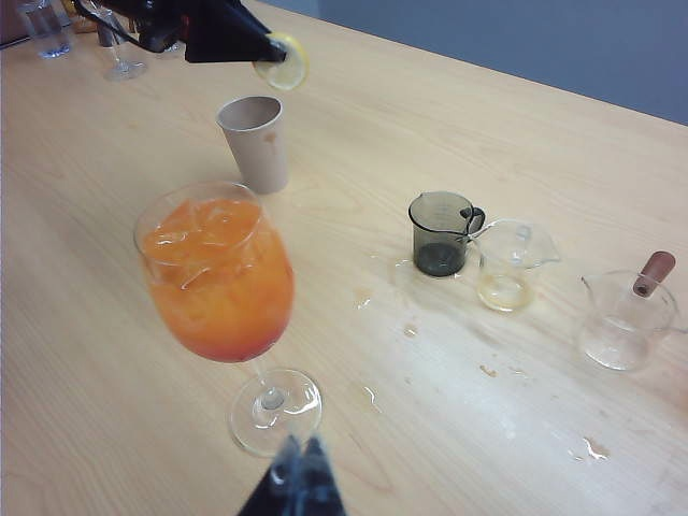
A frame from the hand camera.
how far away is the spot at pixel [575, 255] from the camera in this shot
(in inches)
18.8

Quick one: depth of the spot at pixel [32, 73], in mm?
919

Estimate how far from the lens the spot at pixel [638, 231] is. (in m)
0.493

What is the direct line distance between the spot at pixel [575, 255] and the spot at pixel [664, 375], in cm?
13.7

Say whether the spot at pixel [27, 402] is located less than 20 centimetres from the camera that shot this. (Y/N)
N

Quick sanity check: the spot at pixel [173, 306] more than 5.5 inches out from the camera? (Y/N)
Y

